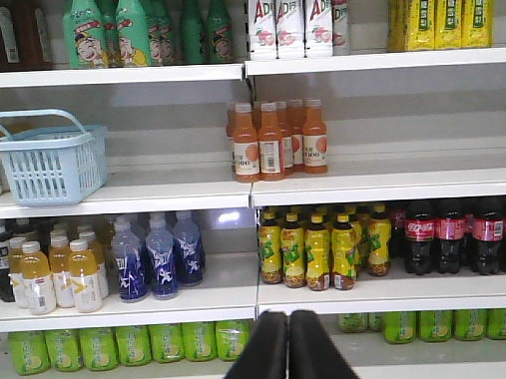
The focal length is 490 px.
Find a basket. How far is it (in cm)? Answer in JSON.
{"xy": [54, 165], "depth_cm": 109.3}
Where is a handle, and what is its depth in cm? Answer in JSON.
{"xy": [50, 112], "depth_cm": 107.4}
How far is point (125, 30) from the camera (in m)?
1.08
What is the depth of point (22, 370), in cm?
144.0
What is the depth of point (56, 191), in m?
1.12
